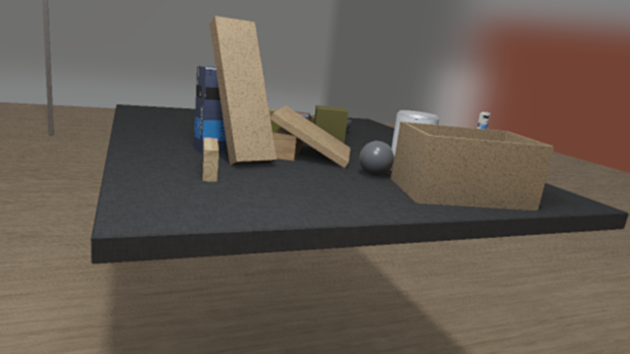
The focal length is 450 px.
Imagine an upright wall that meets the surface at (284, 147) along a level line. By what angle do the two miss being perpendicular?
90 degrees
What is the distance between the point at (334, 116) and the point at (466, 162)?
15.8 in
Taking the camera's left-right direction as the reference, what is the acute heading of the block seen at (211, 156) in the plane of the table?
77 degrees
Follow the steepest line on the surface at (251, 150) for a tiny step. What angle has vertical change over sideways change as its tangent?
62 degrees
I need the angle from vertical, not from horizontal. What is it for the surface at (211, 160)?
0 degrees
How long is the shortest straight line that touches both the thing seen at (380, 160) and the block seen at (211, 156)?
9.5 in
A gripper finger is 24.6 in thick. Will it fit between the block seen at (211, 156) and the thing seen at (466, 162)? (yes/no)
No
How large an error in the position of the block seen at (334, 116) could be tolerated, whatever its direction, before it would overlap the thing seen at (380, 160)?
8.2 in
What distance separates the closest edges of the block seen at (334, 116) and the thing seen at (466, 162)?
10.1 in
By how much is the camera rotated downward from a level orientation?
15 degrees
